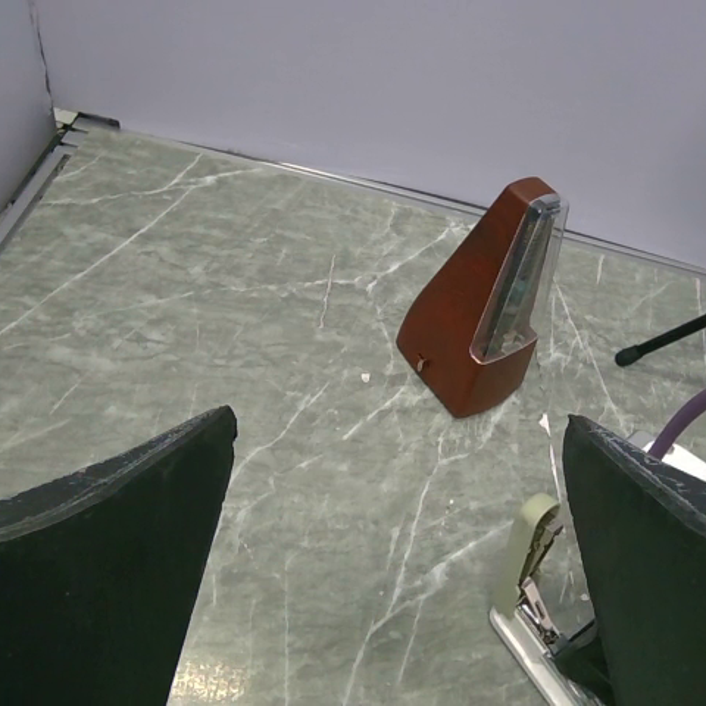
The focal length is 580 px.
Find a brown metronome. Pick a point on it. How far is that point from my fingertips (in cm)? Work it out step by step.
Where the fingertips would meet: at (397, 425), depth ≈ 14.9 cm
Brown metronome: at (466, 337), depth ≈ 48.0 cm
Forward = object depth − fingertip depth = 48.0 − 14.9 = 33.1 cm
Right of the fingertips ≈ 4.5 cm
Down from the fingertips ≈ -3.4 cm
Total distance = √(forward² + right² + down²) = √(33.1² + 4.5² + (-3.4)²) = 33.6 cm
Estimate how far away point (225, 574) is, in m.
0.387
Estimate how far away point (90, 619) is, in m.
0.086
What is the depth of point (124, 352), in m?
0.468
